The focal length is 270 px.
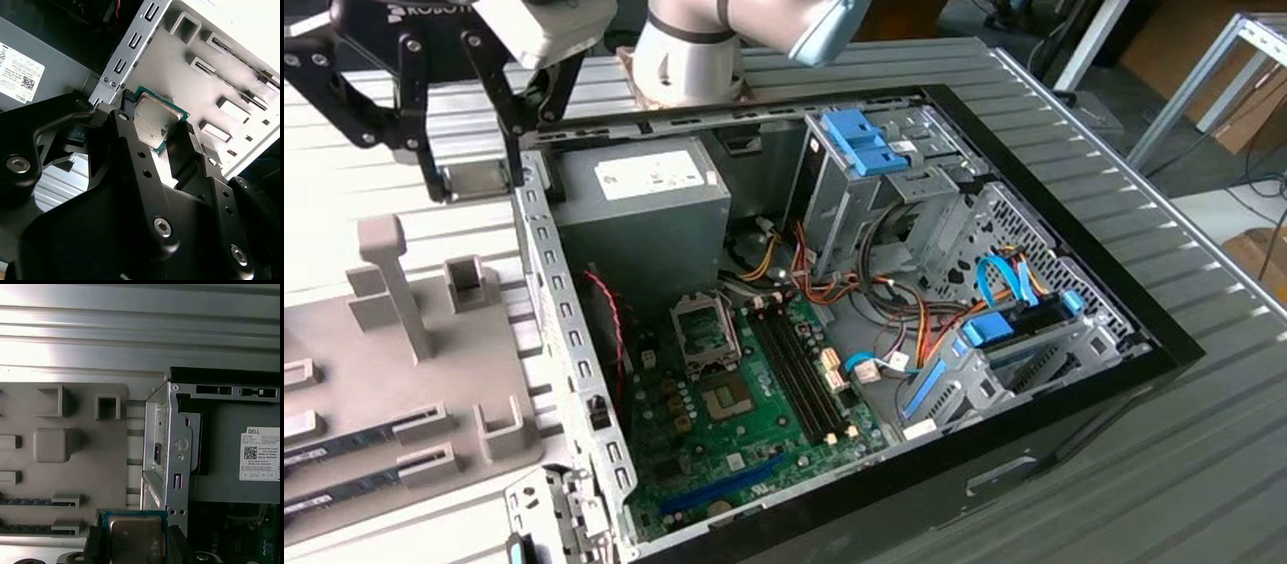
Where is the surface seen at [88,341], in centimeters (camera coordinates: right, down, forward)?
(-7.0, -11.1, 36.9)

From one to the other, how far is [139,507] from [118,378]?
0.18m

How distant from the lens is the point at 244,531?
1.191 feet

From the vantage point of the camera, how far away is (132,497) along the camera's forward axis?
37.0 centimetres

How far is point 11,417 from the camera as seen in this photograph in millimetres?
352

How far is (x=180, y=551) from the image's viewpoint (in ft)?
0.40

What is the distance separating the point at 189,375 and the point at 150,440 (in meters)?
0.17

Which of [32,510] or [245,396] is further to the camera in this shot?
[32,510]

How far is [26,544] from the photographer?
35.9cm

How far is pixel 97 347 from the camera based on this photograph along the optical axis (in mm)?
369

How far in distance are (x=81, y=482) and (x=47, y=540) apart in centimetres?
9.6

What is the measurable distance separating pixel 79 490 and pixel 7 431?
12.4 cm

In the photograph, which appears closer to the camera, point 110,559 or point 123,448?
point 110,559

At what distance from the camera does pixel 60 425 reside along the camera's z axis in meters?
0.36

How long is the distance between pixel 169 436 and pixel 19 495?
0.829 feet

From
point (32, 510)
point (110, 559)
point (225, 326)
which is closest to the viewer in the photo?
point (110, 559)

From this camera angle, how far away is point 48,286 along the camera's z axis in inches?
14.39

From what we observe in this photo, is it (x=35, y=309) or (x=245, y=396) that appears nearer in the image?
(x=245, y=396)

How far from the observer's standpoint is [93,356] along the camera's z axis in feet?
1.21

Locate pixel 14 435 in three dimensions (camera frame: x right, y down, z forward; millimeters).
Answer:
(-163, 15, 342)

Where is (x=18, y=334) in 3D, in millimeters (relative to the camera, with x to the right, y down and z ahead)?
(-164, -120, 362)

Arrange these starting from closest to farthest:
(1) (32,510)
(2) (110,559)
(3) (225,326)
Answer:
(2) (110,559), (1) (32,510), (3) (225,326)

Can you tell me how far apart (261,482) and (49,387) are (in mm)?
244
